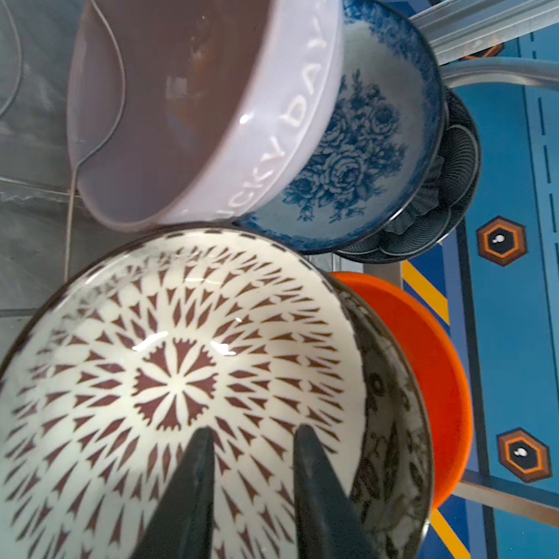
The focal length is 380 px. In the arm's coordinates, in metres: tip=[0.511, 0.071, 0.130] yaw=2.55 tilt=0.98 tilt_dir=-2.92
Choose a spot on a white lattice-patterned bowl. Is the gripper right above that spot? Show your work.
White lattice-patterned bowl: pixel (135, 370)
Spot straight below the gripper: (128, 401)
Offset right in the picture ≈ 0.001 m
Offset up in the picture ≈ 0.011 m
Picture right, in the arm's axes = (cos(yaw), sin(yaw)) = (cos(2.55), sin(2.55)) = (-0.830, 0.558)
Picture up, in the arm's axes = (-sin(yaw), cos(yaw)) = (-0.558, -0.830)
Move = offset right × picture right + offset up × picture up = 0.001 × (-0.830, 0.558) + 0.011 × (-0.558, -0.830) = (-0.007, -0.009) m
New position = tip + move = (0.511, 0.071) + (-0.007, -0.009) = (0.504, 0.062) m
Distance to move = √((-0.007)² + (-0.009)²) = 0.011 m
Lined up (within 0.02 m)? 0.011 < 0.02, so yes
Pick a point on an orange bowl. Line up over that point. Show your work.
Orange bowl: pixel (435, 370)
Spot straight below the gripper: (128, 401)
Offset right in the picture ≈ 0.121 m
Offset up in the picture ≈ 0.006 m
Picture right, in the arm's axes = (cos(yaw), sin(yaw)) = (cos(2.55), sin(2.55)) = (-0.830, 0.558)
Picture up, in the arm's axes = (-sin(yaw), cos(yaw)) = (-0.558, -0.830)
Move = offset right × picture right + offset up × picture up = 0.121 × (-0.830, 0.558) + 0.006 × (-0.558, -0.830) = (-0.104, 0.063) m
New position = tip + move = (0.511, 0.071) + (-0.104, 0.063) = (0.407, 0.134) m
Distance to move = √((-0.104)² + 0.063²) = 0.122 m
Lined up to begin with (within 0.02 m)? 0.122 ≥ 0.02, so no
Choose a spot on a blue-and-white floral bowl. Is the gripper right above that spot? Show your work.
Blue-and-white floral bowl: pixel (370, 147)
Spot straight below the gripper: (128, 401)
Offset right in the picture ≈ 0.113 m
Offset up in the picture ≈ 0.115 m
Picture right, in the arm's axes = (cos(yaw), sin(yaw)) = (cos(2.55), sin(2.55)) = (-0.830, 0.558)
Picture up, in the arm's axes = (-sin(yaw), cos(yaw)) = (-0.558, -0.830)
Move = offset right × picture right + offset up × picture up = 0.113 × (-0.830, 0.558) + 0.115 × (-0.558, -0.830) = (-0.158, -0.032) m
New position = tip + move = (0.511, 0.071) + (-0.158, -0.032) = (0.353, 0.039) m
Distance to move = √((-0.158)² + (-0.032)²) = 0.161 m
Lined up (within 0.02 m)? 0.161 ≥ 0.02, so no
